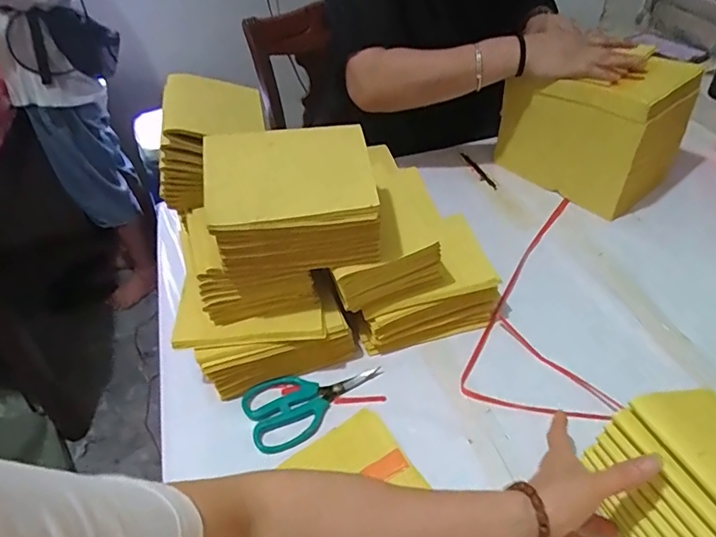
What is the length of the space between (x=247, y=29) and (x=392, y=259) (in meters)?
0.958

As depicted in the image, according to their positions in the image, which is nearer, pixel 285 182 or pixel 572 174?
pixel 285 182

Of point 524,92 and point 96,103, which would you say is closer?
point 524,92

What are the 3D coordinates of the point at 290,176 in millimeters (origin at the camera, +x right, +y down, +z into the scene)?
(-73, -100, 564)

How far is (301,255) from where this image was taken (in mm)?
524

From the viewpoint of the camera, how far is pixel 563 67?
737 millimetres

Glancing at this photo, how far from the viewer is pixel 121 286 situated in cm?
213.4

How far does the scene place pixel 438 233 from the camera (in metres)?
0.649

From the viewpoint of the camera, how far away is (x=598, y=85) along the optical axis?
71.9cm

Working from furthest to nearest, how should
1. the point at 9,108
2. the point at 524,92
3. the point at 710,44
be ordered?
the point at 9,108, the point at 710,44, the point at 524,92

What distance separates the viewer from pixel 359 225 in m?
0.508

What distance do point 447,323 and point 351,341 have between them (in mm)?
120

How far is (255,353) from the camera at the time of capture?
0.561m

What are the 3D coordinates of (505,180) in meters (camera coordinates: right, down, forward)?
(0.248, -0.149, 0.873)

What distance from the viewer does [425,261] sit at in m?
0.571

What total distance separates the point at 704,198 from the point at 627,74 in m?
0.250

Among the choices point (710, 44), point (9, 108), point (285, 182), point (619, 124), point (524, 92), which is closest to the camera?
point (285, 182)

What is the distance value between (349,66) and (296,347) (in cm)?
44.4

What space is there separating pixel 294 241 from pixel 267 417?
0.198m

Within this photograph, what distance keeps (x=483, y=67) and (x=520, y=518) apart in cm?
63.0

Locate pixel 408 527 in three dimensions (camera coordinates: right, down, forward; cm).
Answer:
(3.4, 17.5, 35.2)

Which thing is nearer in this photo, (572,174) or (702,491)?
(702,491)

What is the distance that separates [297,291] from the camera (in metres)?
0.571
